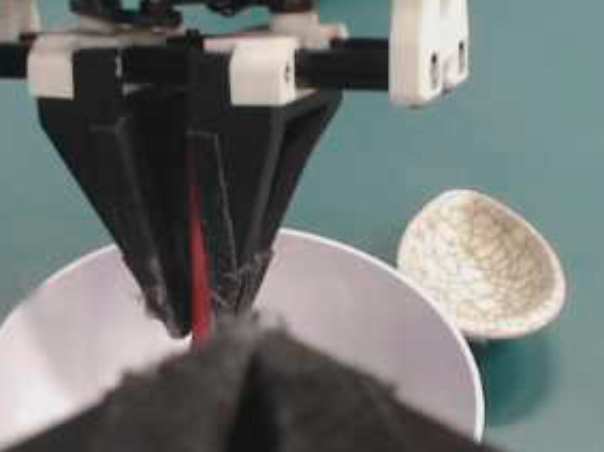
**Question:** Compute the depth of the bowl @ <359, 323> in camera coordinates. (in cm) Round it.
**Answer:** About 46 cm.

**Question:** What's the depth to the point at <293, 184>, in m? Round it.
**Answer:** I'd estimate 0.32 m.

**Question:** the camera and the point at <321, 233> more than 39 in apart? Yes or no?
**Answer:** No.

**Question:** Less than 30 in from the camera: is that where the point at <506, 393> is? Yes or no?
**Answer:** Yes.

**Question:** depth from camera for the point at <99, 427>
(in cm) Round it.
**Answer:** I'd say 8 cm.

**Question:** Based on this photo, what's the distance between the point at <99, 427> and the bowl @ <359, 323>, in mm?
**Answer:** About 379 mm, straight-line.

